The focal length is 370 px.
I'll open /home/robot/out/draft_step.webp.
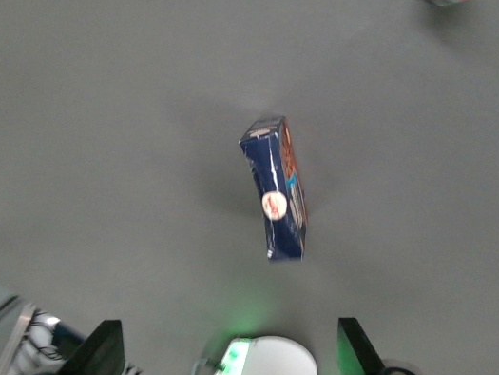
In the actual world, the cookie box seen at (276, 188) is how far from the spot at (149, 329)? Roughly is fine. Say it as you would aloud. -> forty-three centimetres
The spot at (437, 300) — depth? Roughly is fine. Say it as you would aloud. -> fifty-four centimetres
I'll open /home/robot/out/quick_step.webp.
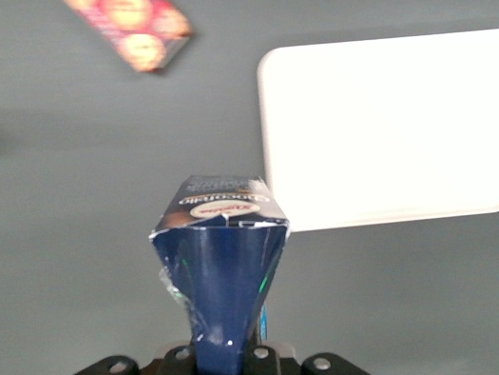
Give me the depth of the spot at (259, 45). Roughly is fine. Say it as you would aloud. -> forty-eight centimetres
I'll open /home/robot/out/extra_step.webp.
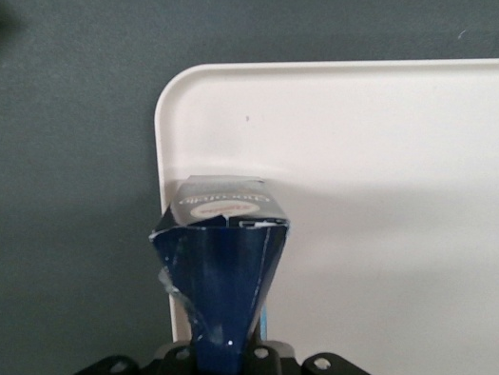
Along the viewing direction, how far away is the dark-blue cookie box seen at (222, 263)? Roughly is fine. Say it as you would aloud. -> eleven centimetres
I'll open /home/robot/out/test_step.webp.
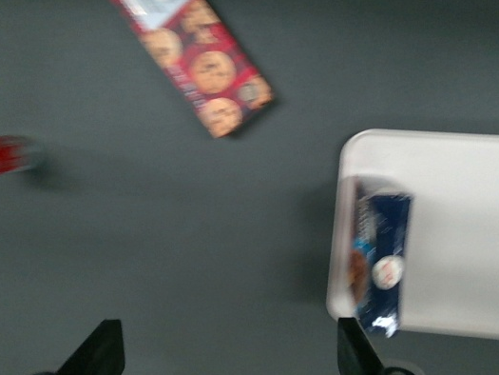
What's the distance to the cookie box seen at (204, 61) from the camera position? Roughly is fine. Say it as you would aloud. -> forty-three centimetres
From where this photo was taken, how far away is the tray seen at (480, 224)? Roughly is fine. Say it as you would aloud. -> forty-five centimetres
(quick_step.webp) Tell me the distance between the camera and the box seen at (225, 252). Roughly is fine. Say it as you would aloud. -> eleven centimetres
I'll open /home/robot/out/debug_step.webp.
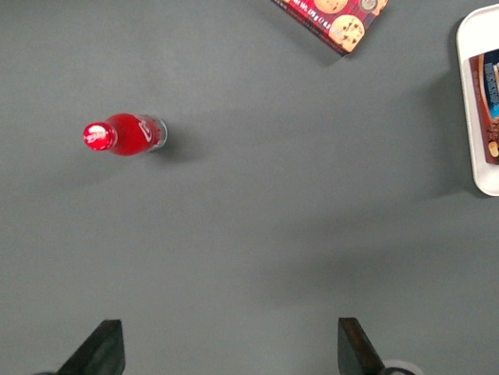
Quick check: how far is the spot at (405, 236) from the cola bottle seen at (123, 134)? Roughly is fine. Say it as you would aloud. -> forty-four centimetres
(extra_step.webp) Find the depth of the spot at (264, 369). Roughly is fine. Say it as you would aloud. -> eleven centimetres
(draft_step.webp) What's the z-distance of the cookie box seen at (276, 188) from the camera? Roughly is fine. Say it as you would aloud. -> thirty-six centimetres
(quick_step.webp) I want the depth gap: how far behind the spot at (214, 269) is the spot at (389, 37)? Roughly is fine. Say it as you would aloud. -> thirty-eight centimetres
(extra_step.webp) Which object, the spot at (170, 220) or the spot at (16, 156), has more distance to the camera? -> the spot at (16, 156)
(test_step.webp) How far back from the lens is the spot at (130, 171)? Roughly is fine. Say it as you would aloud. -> fifty centimetres
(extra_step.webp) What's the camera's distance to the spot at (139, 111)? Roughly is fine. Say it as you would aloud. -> twenty-two centimetres
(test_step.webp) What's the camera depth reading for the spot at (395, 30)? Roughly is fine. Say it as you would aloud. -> forty-three centimetres
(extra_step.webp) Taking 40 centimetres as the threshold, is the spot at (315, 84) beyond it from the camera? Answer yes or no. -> no
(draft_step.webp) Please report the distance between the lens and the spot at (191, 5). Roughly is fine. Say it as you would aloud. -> forty-five centimetres
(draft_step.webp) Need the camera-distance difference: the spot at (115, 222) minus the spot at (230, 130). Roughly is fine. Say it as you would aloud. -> nine centimetres
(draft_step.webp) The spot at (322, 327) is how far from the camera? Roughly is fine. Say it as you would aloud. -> fifty-nine centimetres
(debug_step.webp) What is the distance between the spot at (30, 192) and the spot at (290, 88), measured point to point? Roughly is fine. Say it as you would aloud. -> forty-three centimetres
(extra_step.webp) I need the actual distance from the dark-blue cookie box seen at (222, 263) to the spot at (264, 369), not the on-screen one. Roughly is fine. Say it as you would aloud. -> three centimetres
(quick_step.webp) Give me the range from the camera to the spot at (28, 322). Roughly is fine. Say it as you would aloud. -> fifty-six centimetres
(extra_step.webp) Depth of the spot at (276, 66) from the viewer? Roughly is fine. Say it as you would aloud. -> twenty-two centimetres
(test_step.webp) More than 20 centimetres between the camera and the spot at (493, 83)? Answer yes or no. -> yes
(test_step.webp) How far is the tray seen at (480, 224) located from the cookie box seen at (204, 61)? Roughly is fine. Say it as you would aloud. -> thirty-nine centimetres
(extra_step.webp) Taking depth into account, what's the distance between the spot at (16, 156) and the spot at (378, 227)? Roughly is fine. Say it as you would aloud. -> twenty-three centimetres
